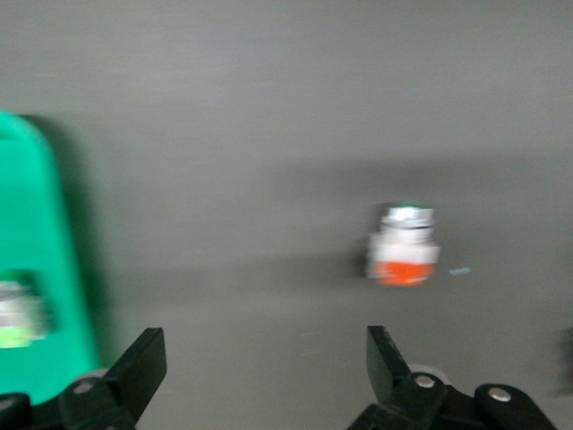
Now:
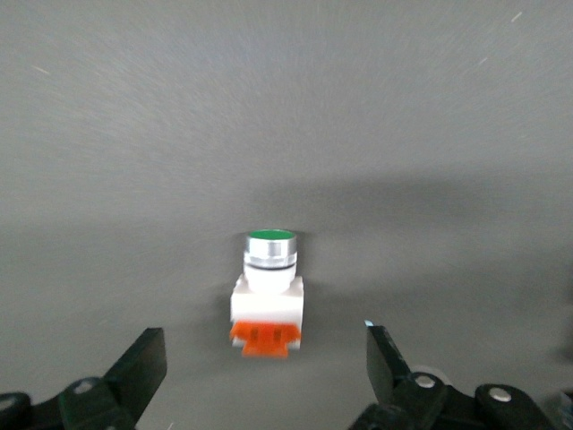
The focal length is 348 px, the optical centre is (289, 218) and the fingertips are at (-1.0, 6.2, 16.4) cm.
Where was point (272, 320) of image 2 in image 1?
[410, 262]
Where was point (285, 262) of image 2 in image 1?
[423, 223]
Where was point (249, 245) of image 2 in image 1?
[388, 212]
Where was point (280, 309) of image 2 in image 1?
[417, 254]
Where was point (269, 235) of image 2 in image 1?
[410, 205]
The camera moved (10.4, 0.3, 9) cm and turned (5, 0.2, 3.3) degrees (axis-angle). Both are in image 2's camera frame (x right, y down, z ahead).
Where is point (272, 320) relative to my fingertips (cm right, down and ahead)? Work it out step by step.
Same point in image 1: (410, 262)
Lens distortion: small
With the camera's turn undone = (410, 262) rotated by (-5, -0.2, -3.3) degrees = (414, 286)
Parallax in x = 414 - 272 = 142 px
Pixels from centre = 414 - 289 = 125 px
Depth = (focal length × move right - pixels from centre × move ahead) / parallax = (348 × 10.4 - 125 × 9) / 142 = (3619.2 - 1125) / 142 = 2494.2 / 142 = 17.6 cm
Right of the camera = (x - centre x) × depth / focal length = (272 - 289) × 17.6 / 348 = -0.9 cm
Down from the camera = (y - centre y) × depth / focal length = (320 - 218) × 17.6 / 348 = 5.2 cm
Offset = (right, down, depth) - fingertips = (-0.9, 5.2, 17.6) - (-1.0, 6.2, 16.4) = (0.1, -1.0, 1.2) cm
Between the fingers? maybe
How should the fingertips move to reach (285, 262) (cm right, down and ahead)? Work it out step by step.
Same point in image 1: (423, 223)
Lens distortion: small
With the camera's turn undone = (423, 223) rotated by (-5, -0.2, -3.3) degrees = (423, 246)
Parallax in x = 423 - 285 = 138 px
Pixels from centre = 423 - 289 = 134 px
Depth = (focal length × move right - pixels from centre × move ahead) / parallax = (348 × 10.4 - 134 × 9) / 138 = (3619.2 - 1206) / 138 = 2413.2 / 138 = 17.5 cm
Right of the camera = (x - centre x) × depth / focal length = (285 - 289) × 17.5 / 348 = -0.2 cm
Down from the camera = (y - centre y) × depth / focal length = (262 - 218) × 17.5 / 348 = 2.2 cm
Offset = (right, down, depth) - fingertips = (-0.2, 2.2, 17.5) - (-1.0, 6.2, 16.4) = (0.8, -4.0, 1.1) cm
Between the fingers? no
